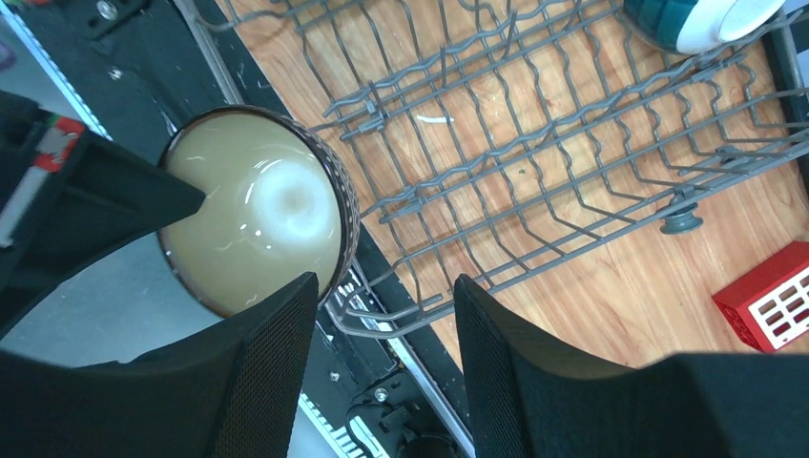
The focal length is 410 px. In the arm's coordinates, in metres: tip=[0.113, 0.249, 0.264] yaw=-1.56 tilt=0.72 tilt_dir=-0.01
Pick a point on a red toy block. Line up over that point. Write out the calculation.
Red toy block: at (762, 302)
Spot straight below the gripper: (392, 208)
Offset right in the image ~ 0.348 m
Offset up in the image ~ -0.087 m
Image right, in the arm's axes = (cos(yaw), sin(yaw)) = (cos(-1.56), sin(-1.56)) = (0.011, -1.000)
Image up, in the arm's axes = (-sin(yaw), cos(yaw)) = (1.000, 0.011)
Move = offset right * image right + offset up * image up = 0.348 * (0.011, -1.000) + (-0.087) * (1.000, 0.011) = (-0.083, -0.349) m
New position = tip + move = (0.113, 0.249) + (-0.083, -0.349) = (0.030, -0.100) m
Distance to move = sqrt((-0.083)**2 + (-0.349)**2) = 0.359 m
Lined up before moving (within 0.02 m)? 0.359 >= 0.02, so no
